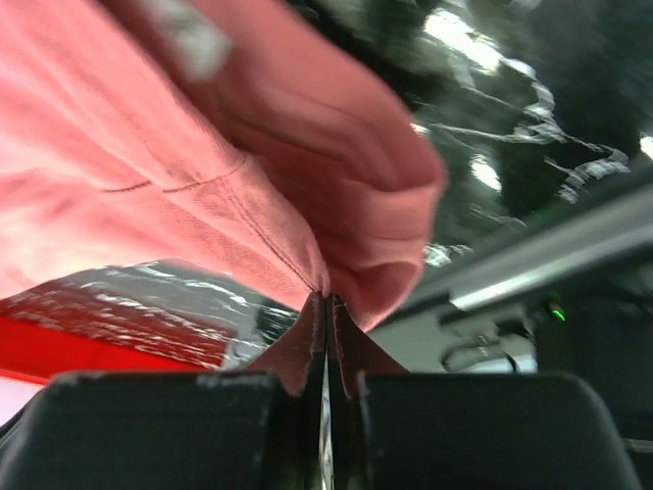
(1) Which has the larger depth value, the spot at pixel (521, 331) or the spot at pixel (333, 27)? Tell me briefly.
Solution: The spot at pixel (521, 331), it's more distant.
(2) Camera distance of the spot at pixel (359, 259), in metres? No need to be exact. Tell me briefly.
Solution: It's about 0.16 m away.
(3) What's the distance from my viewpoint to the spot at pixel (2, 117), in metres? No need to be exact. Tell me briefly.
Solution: 0.16 m, roughly.
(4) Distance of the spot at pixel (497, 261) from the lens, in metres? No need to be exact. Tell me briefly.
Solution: Roughly 0.22 m from the viewpoint.
